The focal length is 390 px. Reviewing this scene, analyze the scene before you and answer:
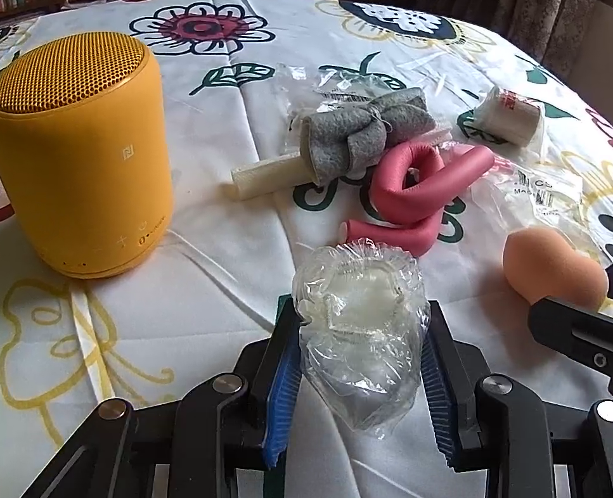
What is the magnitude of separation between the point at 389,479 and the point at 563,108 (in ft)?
1.27

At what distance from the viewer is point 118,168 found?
0.373 feet

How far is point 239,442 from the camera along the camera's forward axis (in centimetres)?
7.0

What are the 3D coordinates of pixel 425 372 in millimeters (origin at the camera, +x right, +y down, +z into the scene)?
(31, 34, 98)

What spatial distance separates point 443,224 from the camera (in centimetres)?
19.2

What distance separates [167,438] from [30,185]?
8.8 cm

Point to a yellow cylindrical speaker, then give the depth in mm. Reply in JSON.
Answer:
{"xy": [80, 153], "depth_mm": 101}

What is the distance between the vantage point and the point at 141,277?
15.3 cm

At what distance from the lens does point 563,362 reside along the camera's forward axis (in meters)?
0.14

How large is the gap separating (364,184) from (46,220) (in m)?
0.15

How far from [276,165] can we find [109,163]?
0.10 m

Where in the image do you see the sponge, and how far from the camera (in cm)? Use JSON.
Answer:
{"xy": [552, 267], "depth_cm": 14.2}

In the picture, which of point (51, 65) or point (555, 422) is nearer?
point (555, 422)

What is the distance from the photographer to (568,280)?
135 mm

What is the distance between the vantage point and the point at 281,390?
84 millimetres

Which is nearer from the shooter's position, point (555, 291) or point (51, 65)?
point (51, 65)

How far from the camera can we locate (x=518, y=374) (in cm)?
13.9

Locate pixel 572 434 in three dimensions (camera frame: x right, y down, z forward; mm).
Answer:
(52, 40, 60)

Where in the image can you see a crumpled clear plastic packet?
(362,324)

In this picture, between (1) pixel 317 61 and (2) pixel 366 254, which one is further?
(1) pixel 317 61
